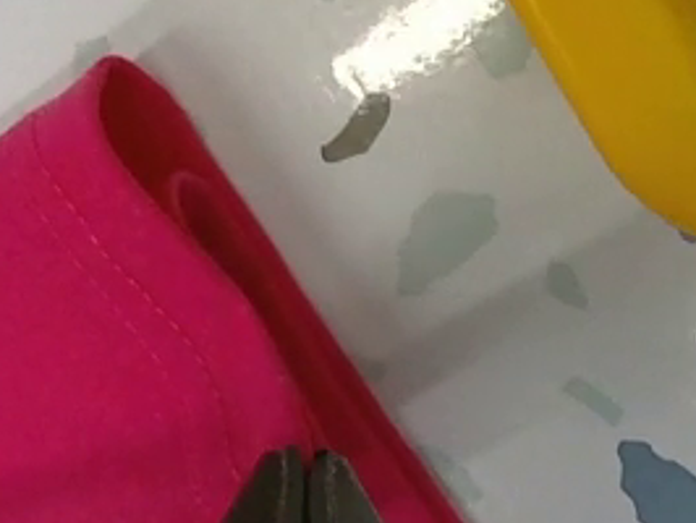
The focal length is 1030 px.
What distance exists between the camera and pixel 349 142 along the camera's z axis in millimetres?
167

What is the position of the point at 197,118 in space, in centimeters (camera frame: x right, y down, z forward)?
(-2.5, -2.3, 17.1)

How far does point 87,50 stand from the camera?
173mm

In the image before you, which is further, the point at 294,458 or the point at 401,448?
the point at 401,448

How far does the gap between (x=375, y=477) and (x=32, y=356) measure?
0.065 meters

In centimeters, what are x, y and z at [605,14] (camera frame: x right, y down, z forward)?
(2.3, -2.2, 9.5)

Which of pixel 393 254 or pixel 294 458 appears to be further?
pixel 393 254

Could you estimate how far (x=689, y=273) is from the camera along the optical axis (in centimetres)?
16.0

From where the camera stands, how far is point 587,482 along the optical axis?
0.170 meters

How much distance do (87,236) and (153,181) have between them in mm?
14

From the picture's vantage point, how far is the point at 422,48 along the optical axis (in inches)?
6.34

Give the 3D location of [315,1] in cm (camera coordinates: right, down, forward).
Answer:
(-0.5, -4.0, 16.3)

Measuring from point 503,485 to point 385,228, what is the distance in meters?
0.048

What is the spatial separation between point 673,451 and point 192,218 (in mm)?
87

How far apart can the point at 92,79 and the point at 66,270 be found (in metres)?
0.033

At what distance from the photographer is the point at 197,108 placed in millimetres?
171

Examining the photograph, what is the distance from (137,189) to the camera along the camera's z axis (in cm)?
16.4

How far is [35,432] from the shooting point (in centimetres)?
18.6

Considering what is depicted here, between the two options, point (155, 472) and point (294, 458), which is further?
point (155, 472)

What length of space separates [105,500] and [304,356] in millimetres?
49

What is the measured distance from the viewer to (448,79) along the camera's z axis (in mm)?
161

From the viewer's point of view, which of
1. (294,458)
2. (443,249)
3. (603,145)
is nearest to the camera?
(603,145)

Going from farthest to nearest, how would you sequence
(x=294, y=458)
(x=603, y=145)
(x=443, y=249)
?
(x=443, y=249) → (x=294, y=458) → (x=603, y=145)
